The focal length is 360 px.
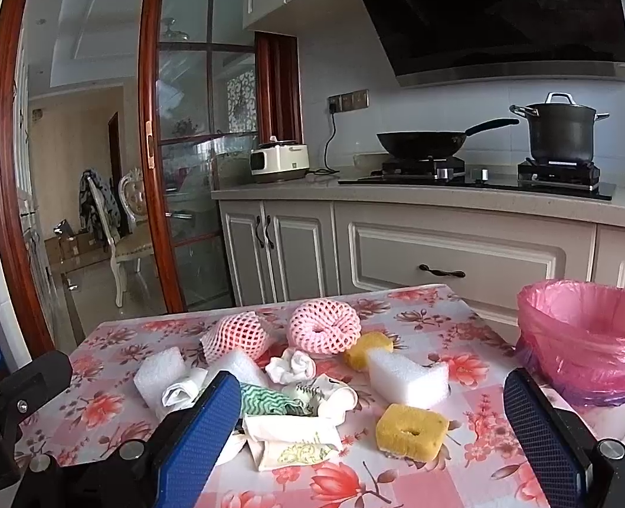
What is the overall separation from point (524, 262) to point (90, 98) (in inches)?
237.68

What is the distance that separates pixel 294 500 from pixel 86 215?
3.018 meters

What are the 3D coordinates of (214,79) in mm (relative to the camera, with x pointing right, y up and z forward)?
(-552, 927, 1746)

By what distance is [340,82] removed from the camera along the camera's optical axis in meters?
1.701

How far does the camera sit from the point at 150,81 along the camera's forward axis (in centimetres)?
144.9

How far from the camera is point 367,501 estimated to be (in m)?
0.274

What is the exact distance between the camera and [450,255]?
84.7 cm

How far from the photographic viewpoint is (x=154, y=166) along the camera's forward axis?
1.556 metres

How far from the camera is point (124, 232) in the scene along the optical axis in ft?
11.111

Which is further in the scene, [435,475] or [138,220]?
[138,220]

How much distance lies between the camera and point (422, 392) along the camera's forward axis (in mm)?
376

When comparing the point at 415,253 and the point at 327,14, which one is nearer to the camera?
the point at 415,253

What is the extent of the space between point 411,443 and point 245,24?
192.6cm

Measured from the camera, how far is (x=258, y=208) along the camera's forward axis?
1423mm

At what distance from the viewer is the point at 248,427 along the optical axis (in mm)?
322

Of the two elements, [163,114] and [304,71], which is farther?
[304,71]

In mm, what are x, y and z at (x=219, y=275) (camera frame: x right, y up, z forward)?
(-517, -111, 1982)

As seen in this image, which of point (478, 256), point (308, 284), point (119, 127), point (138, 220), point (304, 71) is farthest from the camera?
point (119, 127)

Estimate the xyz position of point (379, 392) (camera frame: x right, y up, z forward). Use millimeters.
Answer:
(81, -173, 429)

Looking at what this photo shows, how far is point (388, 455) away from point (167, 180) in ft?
5.501

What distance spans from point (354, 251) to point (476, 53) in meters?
0.816

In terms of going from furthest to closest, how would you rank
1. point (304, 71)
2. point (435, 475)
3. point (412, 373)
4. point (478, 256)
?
point (304, 71) → point (478, 256) → point (412, 373) → point (435, 475)

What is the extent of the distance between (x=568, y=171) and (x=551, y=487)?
3.064 feet
